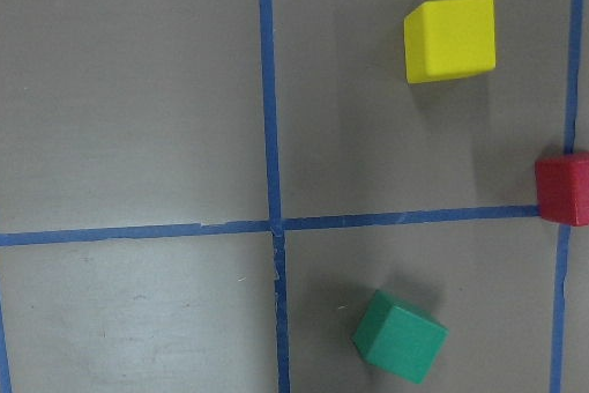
The green cube at (399, 339) has a width of 0.063m.
The distance between the lens and the red block is 0.394m.
Measured point to point, the yellow cube at (449, 32) and the red block at (575, 184) are 0.146m apart.
